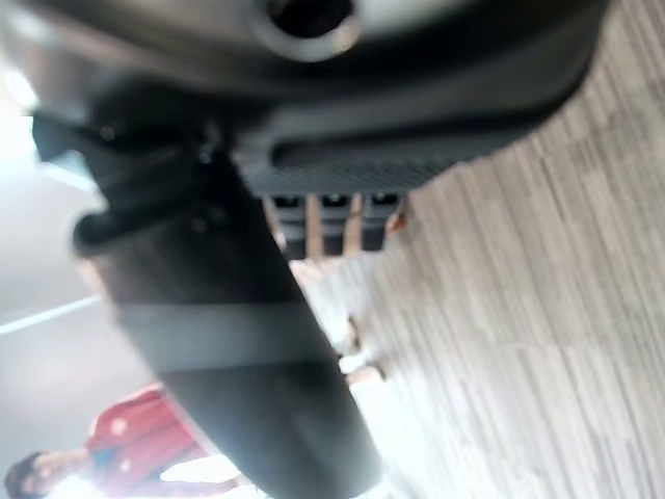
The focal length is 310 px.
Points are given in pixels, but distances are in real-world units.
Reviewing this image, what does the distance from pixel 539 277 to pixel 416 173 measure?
2.921ft

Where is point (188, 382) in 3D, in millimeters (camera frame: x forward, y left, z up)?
(71, 32, -27)

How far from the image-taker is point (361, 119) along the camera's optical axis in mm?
57

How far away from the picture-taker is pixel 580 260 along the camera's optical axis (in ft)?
2.350

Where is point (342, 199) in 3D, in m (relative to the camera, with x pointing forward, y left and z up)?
(0.147, -0.005, 0.029)

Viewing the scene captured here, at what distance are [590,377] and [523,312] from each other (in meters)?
0.205

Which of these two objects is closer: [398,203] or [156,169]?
[156,169]

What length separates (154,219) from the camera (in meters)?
0.059

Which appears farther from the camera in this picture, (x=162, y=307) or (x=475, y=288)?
(x=475, y=288)

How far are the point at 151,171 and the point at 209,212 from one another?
0.012 metres

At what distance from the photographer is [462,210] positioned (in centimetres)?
94.2

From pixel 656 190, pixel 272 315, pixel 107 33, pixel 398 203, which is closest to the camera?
pixel 107 33

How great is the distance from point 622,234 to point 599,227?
0.043m

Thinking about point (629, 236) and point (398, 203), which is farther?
point (629, 236)

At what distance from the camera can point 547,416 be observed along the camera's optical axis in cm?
88.7

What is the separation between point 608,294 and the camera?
687 mm

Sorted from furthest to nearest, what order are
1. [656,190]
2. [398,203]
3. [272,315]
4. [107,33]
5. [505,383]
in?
[505,383], [656,190], [398,203], [272,315], [107,33]

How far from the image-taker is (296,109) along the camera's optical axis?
2.14 inches

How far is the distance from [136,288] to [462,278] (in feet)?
3.450

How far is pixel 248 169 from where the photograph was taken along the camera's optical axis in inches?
2.95

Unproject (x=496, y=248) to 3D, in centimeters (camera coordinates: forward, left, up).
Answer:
(88.3, -46.2, 3.2)

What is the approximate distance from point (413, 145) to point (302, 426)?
0.230ft

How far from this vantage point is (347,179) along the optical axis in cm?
8.6
